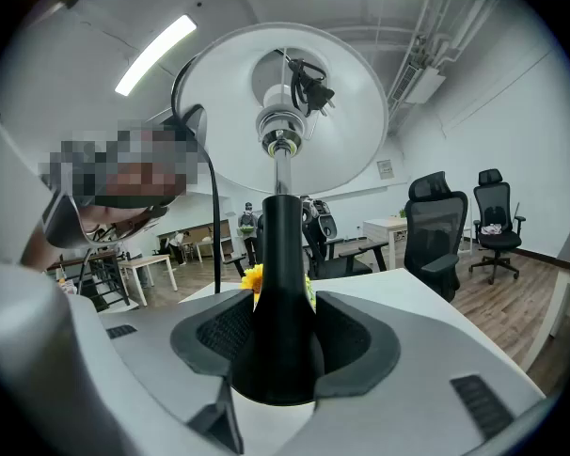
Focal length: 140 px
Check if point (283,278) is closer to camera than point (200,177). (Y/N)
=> Y
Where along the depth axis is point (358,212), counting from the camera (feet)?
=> about 12.0ft
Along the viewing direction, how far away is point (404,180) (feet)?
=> about 10.1ft
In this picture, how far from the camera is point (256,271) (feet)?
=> about 1.0ft
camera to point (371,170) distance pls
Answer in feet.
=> about 10.9ft
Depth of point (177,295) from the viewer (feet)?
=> about 7.3ft
